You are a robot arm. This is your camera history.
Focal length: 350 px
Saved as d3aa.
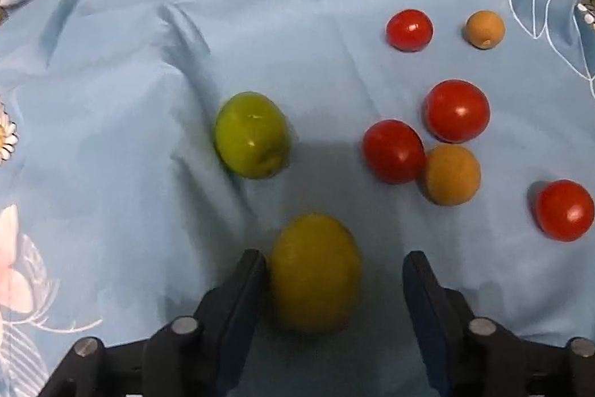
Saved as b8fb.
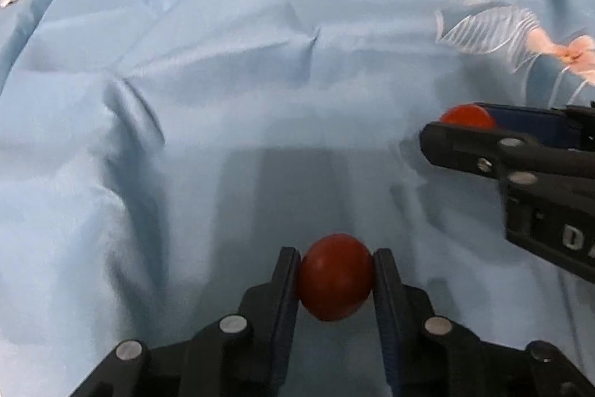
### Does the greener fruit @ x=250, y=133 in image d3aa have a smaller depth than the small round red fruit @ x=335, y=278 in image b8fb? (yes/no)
No.

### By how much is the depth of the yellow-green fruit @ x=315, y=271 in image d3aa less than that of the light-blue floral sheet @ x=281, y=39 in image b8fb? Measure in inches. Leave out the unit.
2.7

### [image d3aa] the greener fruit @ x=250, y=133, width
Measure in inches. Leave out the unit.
1.3

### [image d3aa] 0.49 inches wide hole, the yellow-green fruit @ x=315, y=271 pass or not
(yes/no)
No.

